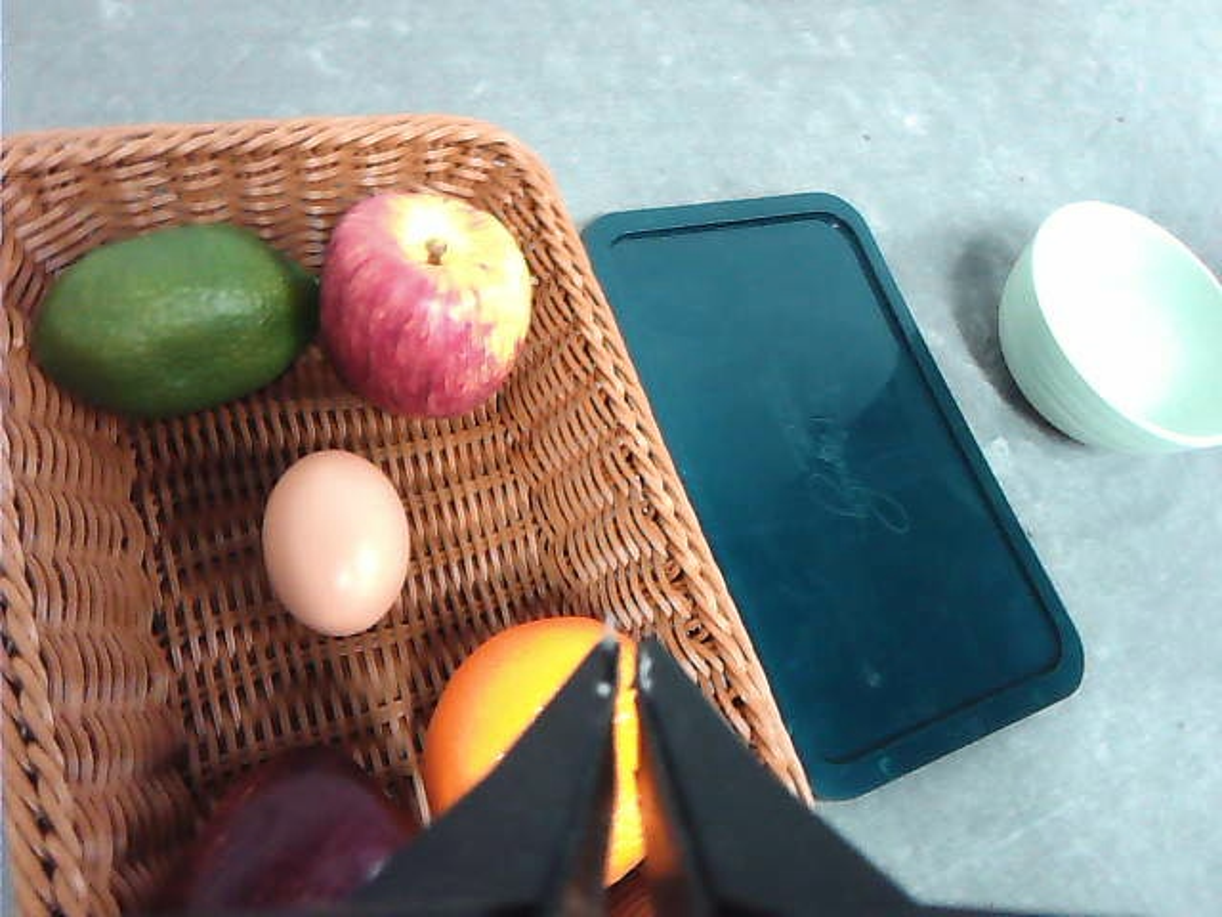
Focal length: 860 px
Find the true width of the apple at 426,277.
Around 6.8 centimetres across.

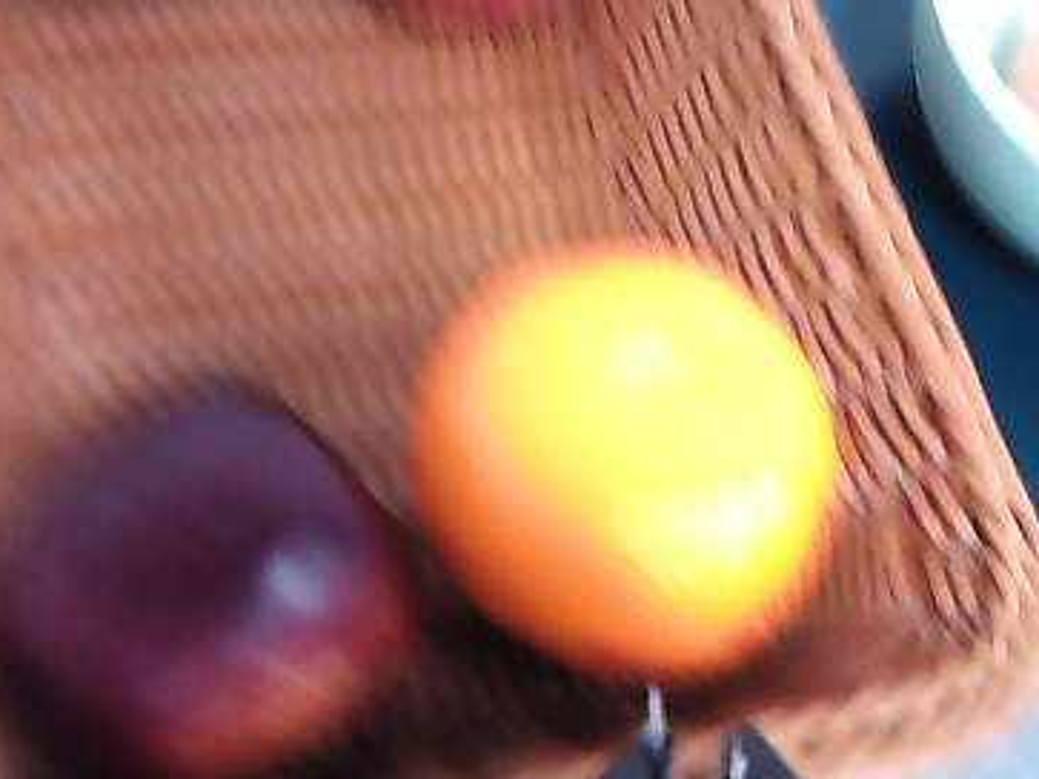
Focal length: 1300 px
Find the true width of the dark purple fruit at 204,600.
Around 6.0 centimetres across.

